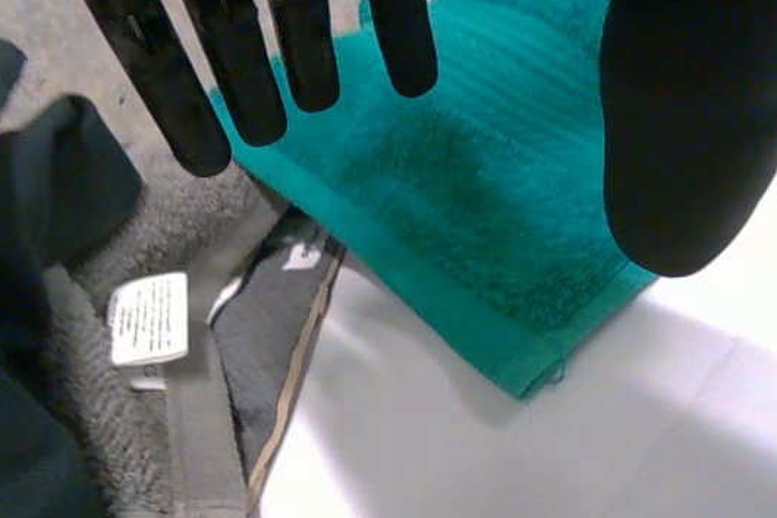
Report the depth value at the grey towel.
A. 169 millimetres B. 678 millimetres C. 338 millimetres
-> A.
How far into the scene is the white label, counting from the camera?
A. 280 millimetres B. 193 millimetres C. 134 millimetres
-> B.
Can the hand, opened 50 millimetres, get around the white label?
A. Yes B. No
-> A.
